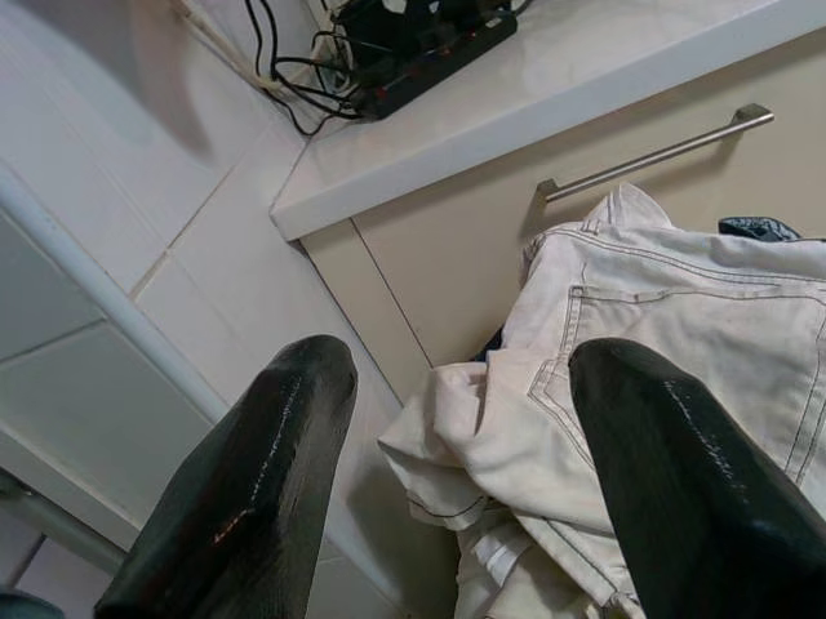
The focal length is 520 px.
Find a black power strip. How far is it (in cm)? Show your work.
Position in the image: (377, 102)
Opposite edges: (359, 111), (517, 22)
Apparent size = √((517 − 359)² + (111 − 22)²) = 181 px
Actual size ≈ 22.6 cm
Depth = focal length × actual size ÷ apparent size = 520 × 22.6 ÷ 181 = 64.9 cm
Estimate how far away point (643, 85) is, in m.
0.425
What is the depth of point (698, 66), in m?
0.414
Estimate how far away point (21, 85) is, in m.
0.264
